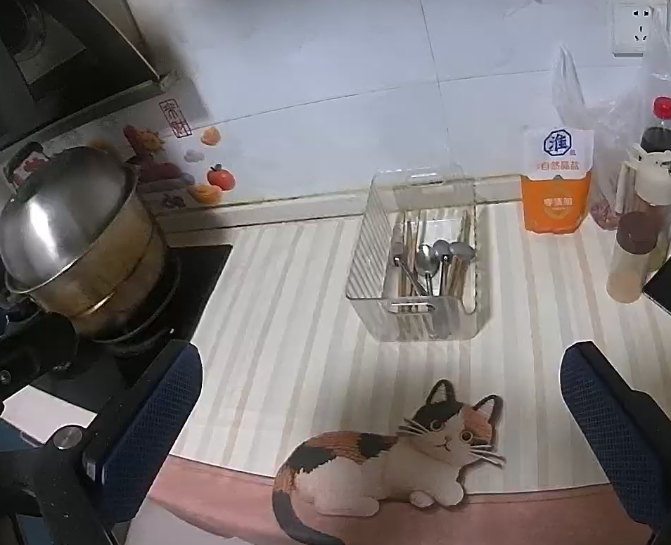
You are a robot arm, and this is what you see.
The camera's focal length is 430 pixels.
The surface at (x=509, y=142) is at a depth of 64.8 cm.
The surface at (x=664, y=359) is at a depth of 45.2 cm.
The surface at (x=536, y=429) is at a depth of 47.4 cm.
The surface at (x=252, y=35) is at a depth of 60.0 cm.
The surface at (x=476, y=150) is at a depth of 67.5 cm.
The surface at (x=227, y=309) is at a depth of 76.8 cm.
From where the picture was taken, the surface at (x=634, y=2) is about 40.9 cm away.
